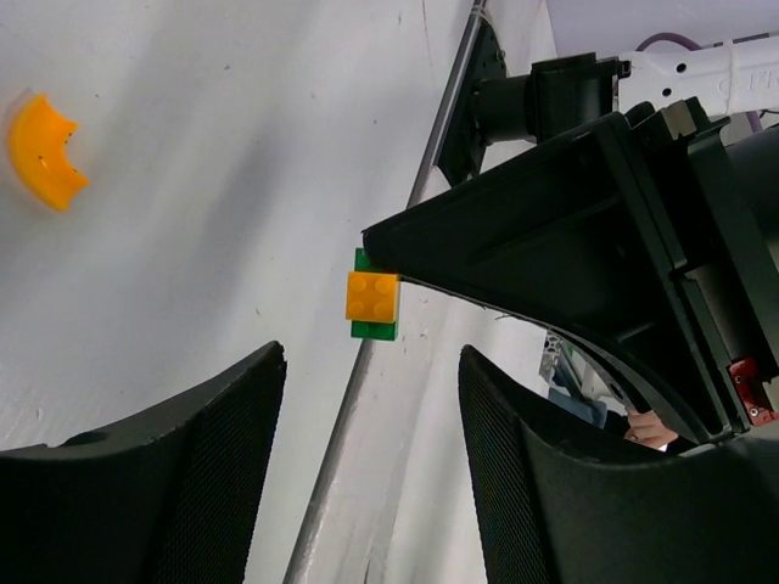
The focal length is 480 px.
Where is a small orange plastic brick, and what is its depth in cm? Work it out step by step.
Position in the image: (371, 295)
Edge pixels: (347, 296), (397, 298)
Size in the image = √((397 - 347)² + (298 - 296)²) = 50 px
True size ≈ 1.6 cm
Depth = focal length × true size / size in the image = 480 × 1.6 / 50 = 15.4 cm
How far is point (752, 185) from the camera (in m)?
0.137
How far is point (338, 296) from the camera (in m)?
0.350
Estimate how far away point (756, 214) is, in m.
0.134
